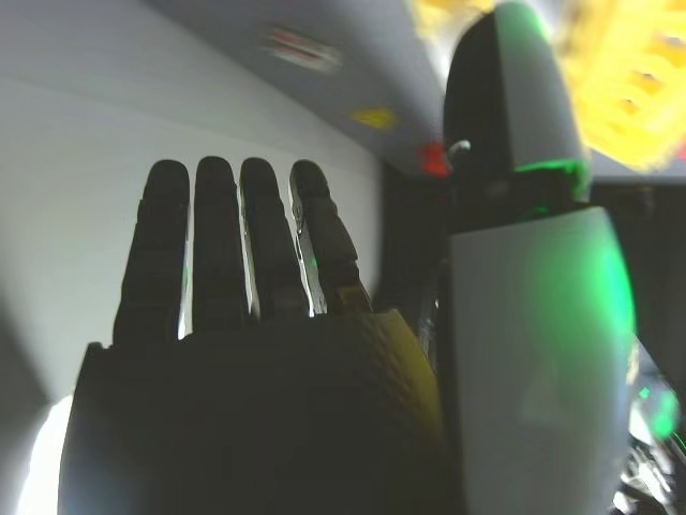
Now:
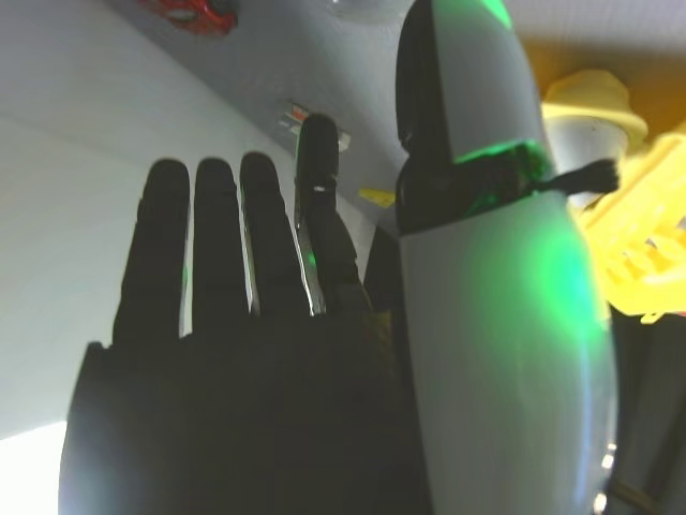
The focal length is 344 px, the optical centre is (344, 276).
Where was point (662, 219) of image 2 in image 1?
[649, 43]
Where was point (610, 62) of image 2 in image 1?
out of view
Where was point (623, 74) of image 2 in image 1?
out of view
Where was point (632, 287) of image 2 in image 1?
[636, 131]
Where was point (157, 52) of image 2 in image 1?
[146, 8]
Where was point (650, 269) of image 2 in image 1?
[647, 103]
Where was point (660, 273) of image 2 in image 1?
[658, 102]
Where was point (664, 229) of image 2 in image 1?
[651, 50]
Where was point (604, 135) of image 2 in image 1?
out of view
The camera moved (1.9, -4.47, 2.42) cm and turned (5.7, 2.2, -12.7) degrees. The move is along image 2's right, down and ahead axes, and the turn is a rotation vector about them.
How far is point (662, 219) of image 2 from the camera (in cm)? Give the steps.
Same point in image 1: (649, 43)
Lens distortion: too large to triangulate
Depth by eye ≈ 18.2 cm
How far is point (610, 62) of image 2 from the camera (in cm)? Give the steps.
Same point in image 1: out of view, so can't triangulate
Depth by eye ≈ 12.2 cm
